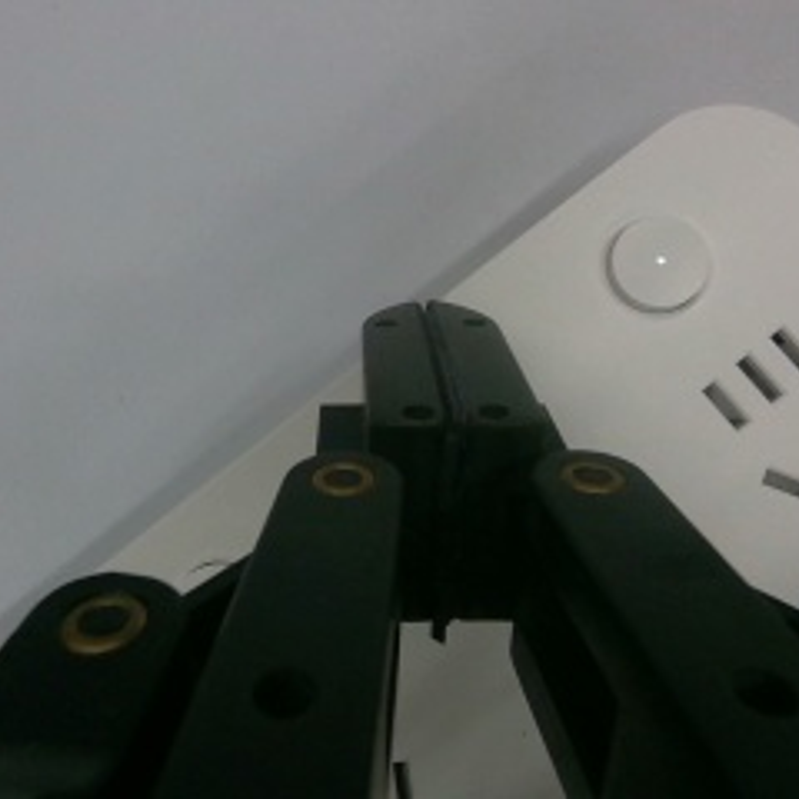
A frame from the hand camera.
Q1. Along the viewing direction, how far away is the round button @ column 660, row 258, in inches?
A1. Somewhere near 4.3 inches.

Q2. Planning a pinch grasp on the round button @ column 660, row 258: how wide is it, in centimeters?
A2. Somewhere near 1.5 centimeters.

